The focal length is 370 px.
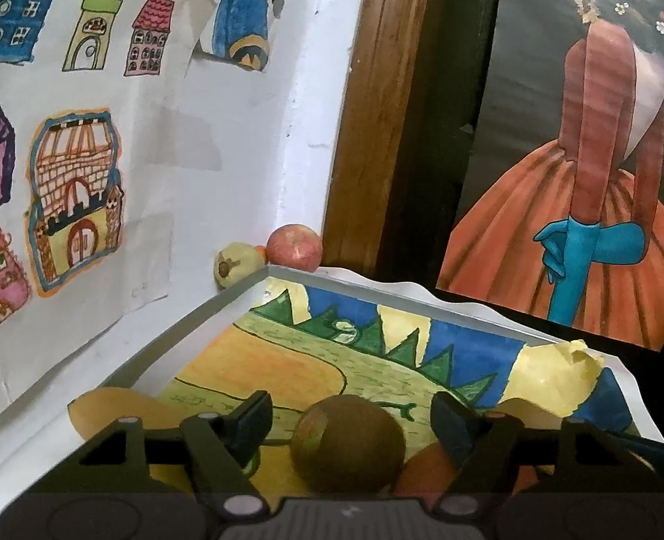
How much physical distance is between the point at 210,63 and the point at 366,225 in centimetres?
27.7

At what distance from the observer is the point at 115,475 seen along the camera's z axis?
2.34 inches

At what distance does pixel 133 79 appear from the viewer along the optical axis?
0.20 meters

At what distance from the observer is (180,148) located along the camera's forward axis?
27.2 centimetres

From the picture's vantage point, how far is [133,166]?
22.5 centimetres

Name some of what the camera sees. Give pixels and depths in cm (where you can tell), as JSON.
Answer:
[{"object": "white wall", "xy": [259, 138], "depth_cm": 39.3}, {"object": "yellow fruit", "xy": [110, 411]}, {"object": "red apple", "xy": [295, 245], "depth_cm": 41.5}, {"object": "brown kiwi", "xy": [348, 456], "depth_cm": 15.0}, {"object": "reddish fruit", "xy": [423, 471]}, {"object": "pale fruit", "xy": [234, 265], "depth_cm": 36.1}]

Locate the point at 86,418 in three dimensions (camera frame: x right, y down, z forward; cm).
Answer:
(-10.8, 6.0, 12.3)

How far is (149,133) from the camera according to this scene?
0.23 meters

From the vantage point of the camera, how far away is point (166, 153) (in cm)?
25.6

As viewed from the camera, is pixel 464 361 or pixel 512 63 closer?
pixel 464 361

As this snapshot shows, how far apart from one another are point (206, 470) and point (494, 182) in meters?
0.65

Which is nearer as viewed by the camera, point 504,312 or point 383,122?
point 383,122

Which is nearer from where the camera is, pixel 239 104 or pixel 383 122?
pixel 239 104

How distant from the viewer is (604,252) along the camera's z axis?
57.3cm

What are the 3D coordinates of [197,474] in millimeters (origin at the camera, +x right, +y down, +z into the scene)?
(-30, 44, 68)

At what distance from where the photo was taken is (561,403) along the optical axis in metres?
0.27

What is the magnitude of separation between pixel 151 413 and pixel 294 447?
7.4cm

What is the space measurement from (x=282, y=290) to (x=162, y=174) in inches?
6.73
